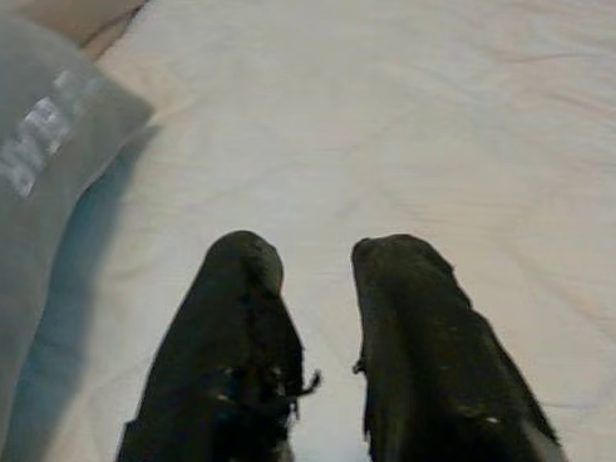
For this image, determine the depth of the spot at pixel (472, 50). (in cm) 45.3 centimeters
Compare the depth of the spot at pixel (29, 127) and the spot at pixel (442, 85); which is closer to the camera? the spot at pixel (29, 127)
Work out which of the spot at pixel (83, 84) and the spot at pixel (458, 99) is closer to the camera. the spot at pixel (83, 84)
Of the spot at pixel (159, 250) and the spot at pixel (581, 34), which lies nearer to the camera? the spot at pixel (159, 250)
